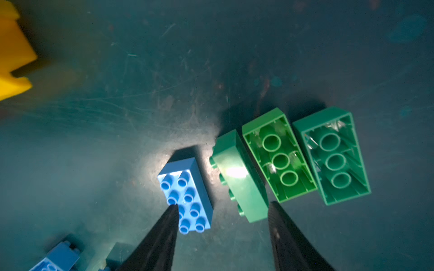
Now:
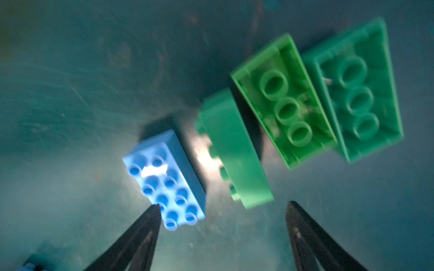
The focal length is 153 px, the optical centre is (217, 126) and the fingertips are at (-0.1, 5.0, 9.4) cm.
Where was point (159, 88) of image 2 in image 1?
[188, 127]
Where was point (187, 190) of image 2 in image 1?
[200, 205]
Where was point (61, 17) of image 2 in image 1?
[131, 75]
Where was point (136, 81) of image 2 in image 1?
[173, 120]
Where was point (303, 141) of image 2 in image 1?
[291, 182]
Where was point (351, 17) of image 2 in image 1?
[335, 97]
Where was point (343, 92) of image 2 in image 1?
[323, 152]
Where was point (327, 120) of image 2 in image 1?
[310, 172]
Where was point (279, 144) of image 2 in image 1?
[273, 181]
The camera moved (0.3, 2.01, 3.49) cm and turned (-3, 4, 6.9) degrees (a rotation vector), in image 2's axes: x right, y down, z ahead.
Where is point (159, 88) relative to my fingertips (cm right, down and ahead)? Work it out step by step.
In image 1: (188, 127)
Lens distortion: small
Corrected for the turn = (188, 127) rotated by (3, -4, -6.9) degrees = (177, 123)
Disparity in y = 123 - 88 = 35 px
Pixels from centre = 123 - 126 = -3 px
Depth = (focal length * move down - pixels from centre * move ahead) / disparity = (153 * 2.01 - (-3) * 3.49) / 35 = (307.53 - (-10.47)) / 35 = 318 / 35 = 9.1 cm
Right of the camera: about -3.5 cm
Down from the camera: about -2.1 cm
Offset = (right, down, depth) - fingertips = (-3.5, -2.1, 9.1) - (-0.1, 5.0, 9.4) = (-3.4, -7.1, -0.3) cm
Between the fingers? no
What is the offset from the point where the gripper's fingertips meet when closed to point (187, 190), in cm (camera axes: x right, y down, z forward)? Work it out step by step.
In image 1: (200, 205)
Lens distortion: small, but non-square pixels can throw off triangulation
Estimated depth: about 10.5 cm
Right of the camera: about -2.0 cm
Down from the camera: about 4.1 cm
Offset = (right, down, depth) - fingertips = (-2.0, 4.1, 10.5) - (-0.1, 5.0, 9.4) = (-1.9, -0.9, 1.1) cm
Between the fingers? maybe
